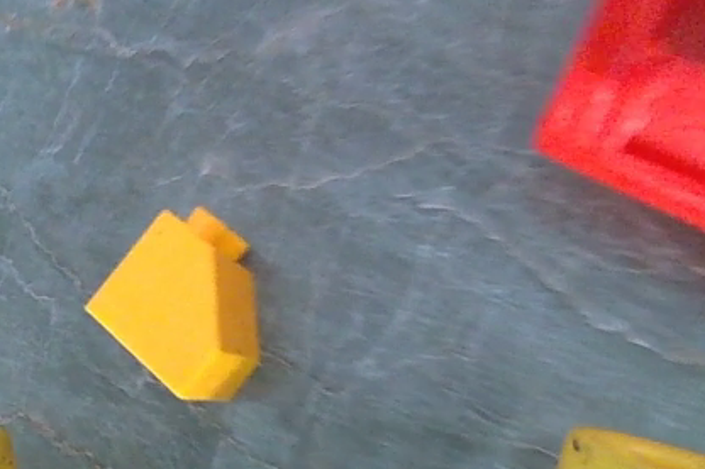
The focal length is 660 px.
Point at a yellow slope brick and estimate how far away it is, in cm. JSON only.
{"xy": [180, 327], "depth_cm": 14.0}
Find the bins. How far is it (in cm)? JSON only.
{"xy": [685, 122], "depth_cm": 12.1}
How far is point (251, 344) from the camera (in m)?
0.161
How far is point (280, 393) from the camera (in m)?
0.163
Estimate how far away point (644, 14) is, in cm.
11.4
